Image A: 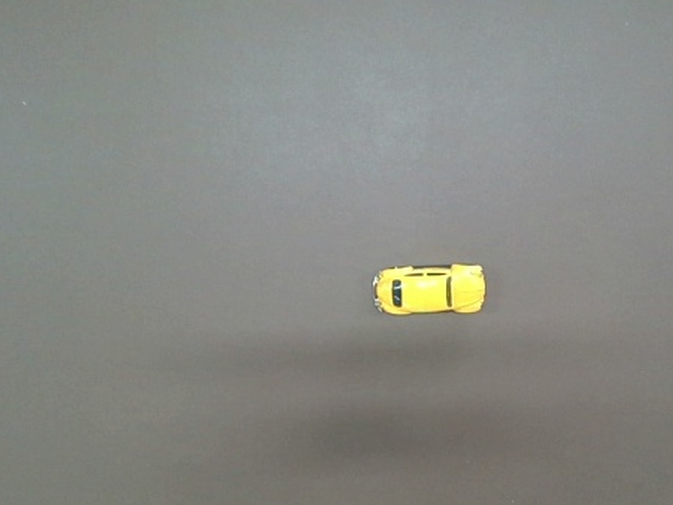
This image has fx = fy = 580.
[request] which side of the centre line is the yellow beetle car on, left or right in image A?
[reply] right
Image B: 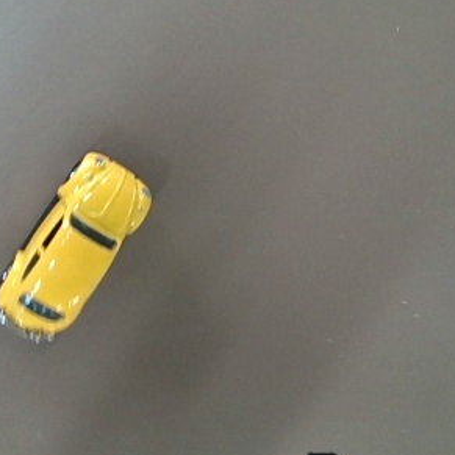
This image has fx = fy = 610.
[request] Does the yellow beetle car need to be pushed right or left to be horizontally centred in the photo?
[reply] right
